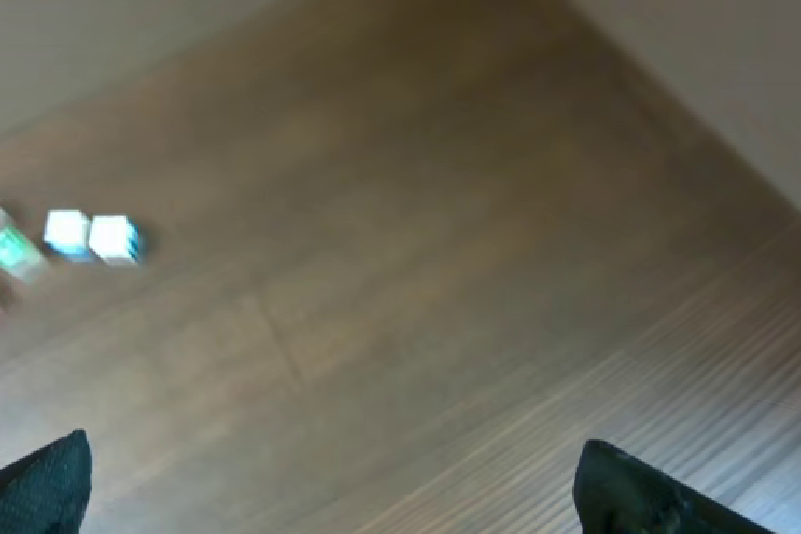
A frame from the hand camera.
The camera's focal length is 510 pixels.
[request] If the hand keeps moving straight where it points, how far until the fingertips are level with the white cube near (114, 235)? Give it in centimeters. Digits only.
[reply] 35.4
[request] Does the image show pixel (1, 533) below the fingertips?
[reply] yes
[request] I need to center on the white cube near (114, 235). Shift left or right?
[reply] left
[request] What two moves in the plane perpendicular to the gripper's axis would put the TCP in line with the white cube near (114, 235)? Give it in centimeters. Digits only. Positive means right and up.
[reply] (-19.9, -8.2)
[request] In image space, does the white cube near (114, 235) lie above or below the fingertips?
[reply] above
